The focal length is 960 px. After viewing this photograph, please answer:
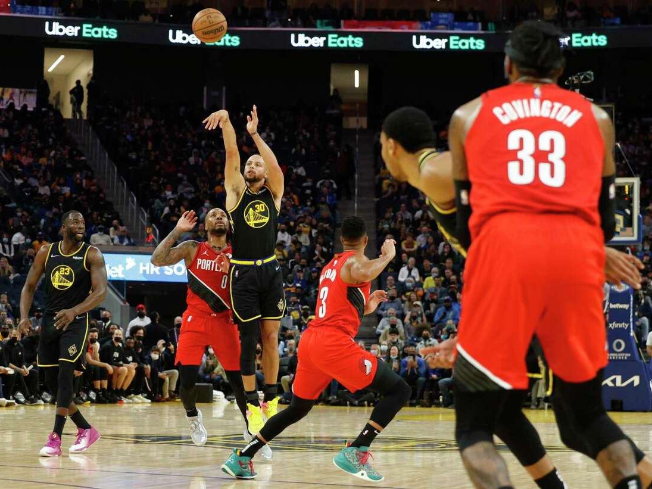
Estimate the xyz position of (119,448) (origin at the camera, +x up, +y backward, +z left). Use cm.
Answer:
(-193, -909, 196)

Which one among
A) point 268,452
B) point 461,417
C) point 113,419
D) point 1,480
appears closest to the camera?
point 461,417

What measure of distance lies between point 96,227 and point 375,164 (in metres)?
10.8

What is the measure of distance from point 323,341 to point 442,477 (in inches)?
50.3

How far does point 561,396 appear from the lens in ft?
12.1

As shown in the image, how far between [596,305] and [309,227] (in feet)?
78.5

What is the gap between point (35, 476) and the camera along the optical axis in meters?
6.85

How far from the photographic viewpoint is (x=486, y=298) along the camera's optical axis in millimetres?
3445

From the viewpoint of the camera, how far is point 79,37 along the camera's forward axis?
29987 mm

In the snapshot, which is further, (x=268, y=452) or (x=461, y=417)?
(x=268, y=452)

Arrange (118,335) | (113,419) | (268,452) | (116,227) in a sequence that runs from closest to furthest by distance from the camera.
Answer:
1. (268,452)
2. (113,419)
3. (118,335)
4. (116,227)

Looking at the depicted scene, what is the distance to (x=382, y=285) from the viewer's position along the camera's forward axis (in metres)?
25.1

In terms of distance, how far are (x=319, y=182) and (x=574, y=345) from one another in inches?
1065

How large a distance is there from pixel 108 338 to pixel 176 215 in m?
8.87

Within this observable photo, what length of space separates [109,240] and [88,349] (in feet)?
22.9

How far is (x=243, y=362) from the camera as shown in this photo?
8.73 metres

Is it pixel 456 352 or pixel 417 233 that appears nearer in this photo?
pixel 456 352

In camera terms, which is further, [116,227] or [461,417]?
[116,227]

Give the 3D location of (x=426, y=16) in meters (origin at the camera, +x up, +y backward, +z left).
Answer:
(7.67, -32.28, -3.36)

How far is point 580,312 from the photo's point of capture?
3.42m

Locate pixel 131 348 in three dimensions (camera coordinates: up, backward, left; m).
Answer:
(-2.09, -19.25, 3.89)

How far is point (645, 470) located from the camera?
4.16 meters

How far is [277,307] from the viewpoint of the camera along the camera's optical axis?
8961mm
